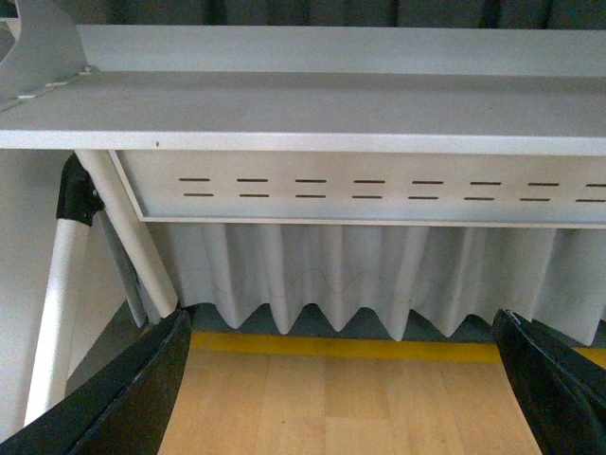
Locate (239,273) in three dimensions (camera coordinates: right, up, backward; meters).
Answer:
(-0.130, -0.082, -0.772)

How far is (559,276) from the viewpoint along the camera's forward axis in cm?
72.8

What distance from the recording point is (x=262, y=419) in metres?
0.669

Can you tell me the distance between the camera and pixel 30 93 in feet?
1.505

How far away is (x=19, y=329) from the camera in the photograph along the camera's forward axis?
552 millimetres

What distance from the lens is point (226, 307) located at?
2.589 ft

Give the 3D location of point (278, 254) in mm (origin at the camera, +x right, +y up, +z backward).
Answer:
(-45, -40, -710)

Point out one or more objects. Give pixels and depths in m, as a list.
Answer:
- white strut (57, 303): 0.487 m

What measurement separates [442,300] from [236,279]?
42.0 centimetres

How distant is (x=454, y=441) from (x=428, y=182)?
43.7 cm

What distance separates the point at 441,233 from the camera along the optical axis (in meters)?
0.723

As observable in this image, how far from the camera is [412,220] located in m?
0.595

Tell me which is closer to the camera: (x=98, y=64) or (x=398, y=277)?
(x=98, y=64)

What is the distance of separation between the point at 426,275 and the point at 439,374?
0.632 ft

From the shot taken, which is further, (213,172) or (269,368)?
(269,368)

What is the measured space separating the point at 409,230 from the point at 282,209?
0.827 feet

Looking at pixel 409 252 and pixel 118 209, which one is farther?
pixel 409 252

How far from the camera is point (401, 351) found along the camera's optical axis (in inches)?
30.03
